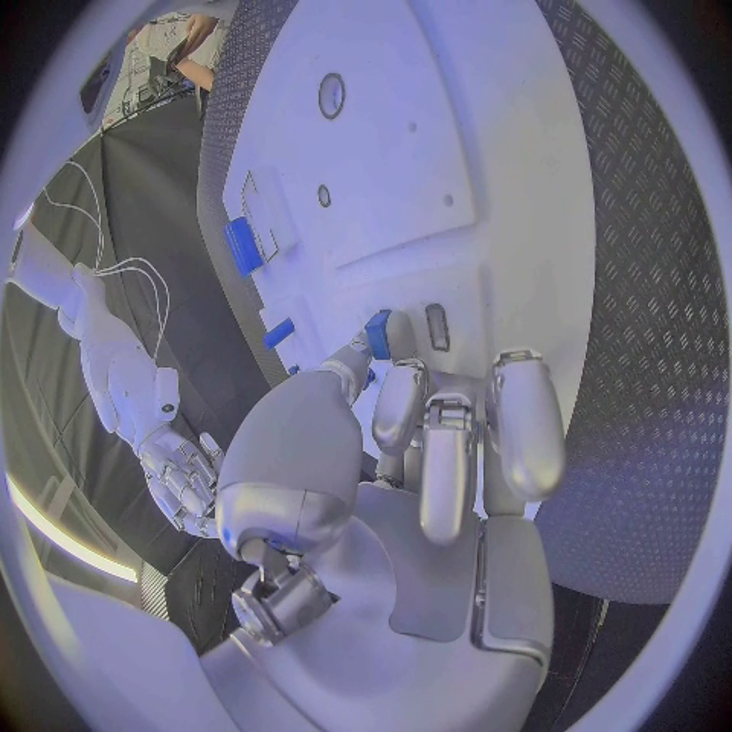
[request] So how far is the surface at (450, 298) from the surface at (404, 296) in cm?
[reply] About 2.8 centimeters.
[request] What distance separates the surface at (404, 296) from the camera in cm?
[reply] About 11.5 centimeters.
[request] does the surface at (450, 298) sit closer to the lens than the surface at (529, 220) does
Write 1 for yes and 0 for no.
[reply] 0
